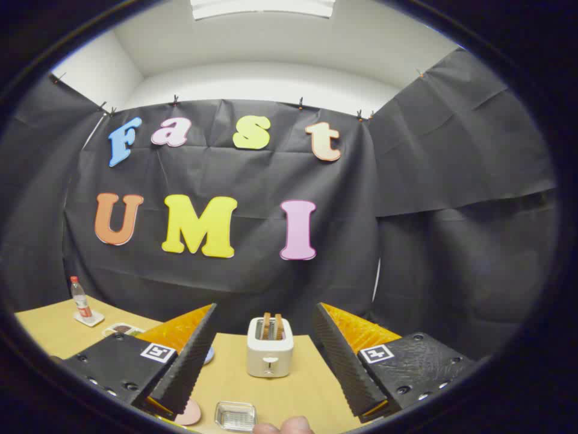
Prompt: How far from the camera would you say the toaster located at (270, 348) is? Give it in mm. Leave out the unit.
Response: 348

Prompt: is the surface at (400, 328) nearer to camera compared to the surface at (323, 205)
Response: Yes.

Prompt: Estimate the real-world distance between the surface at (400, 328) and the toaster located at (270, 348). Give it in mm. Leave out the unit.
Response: 547

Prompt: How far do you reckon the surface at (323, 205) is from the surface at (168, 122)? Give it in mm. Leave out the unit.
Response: 996

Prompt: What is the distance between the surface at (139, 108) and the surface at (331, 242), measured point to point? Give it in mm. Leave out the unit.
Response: 1523

